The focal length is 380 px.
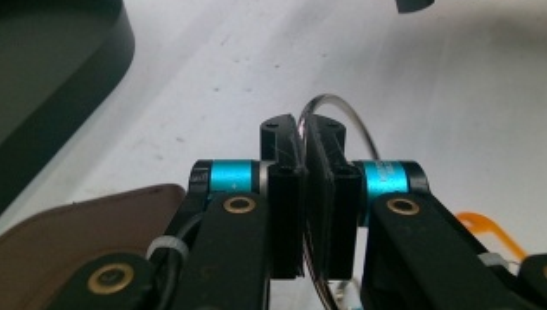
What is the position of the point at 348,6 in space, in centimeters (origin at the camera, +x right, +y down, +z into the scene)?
(5.8, -11.4, 28.4)

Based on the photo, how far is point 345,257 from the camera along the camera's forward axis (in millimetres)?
86

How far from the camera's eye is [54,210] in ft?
0.479

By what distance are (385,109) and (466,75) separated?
0.214 feet

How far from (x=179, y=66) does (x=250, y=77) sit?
48mm

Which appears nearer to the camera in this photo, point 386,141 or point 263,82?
point 386,141

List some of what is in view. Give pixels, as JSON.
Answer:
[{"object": "thin metal key ring", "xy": [338, 113]}]

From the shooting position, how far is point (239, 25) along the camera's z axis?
0.268 metres

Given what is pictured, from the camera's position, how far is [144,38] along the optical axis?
259 millimetres

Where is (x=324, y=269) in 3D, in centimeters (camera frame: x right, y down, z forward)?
(1.2, 2.6, 8.8)

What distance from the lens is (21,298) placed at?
0.407 feet

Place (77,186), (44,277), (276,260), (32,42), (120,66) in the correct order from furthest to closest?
(32,42), (120,66), (77,186), (44,277), (276,260)

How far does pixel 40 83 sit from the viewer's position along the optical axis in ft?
0.752

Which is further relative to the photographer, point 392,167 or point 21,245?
point 21,245

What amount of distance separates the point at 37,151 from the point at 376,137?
0.175m

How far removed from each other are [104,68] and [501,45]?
10.16 inches

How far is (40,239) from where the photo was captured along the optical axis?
13.8 centimetres

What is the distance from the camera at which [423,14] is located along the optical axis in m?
0.278
